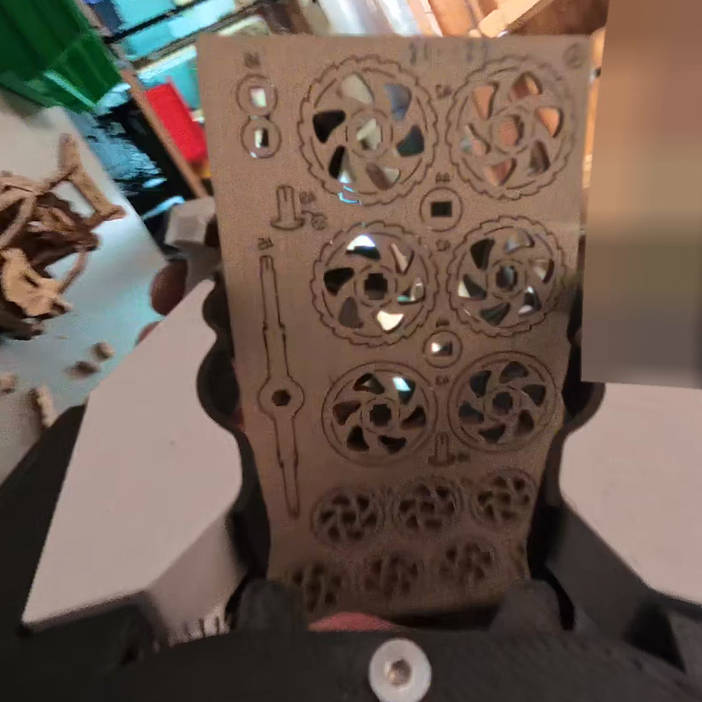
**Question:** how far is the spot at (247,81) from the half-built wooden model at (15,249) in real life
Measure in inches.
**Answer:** Close to 9.0 in.

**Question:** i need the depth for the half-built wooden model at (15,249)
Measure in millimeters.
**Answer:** Estimated at 283 mm.

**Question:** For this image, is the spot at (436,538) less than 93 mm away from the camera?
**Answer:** Nope

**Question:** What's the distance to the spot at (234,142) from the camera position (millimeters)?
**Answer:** Looks like 117 mm.

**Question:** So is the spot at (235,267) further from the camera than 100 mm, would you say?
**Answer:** Yep

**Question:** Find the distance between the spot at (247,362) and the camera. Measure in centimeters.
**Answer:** The spot at (247,362) sits about 13.5 cm away.

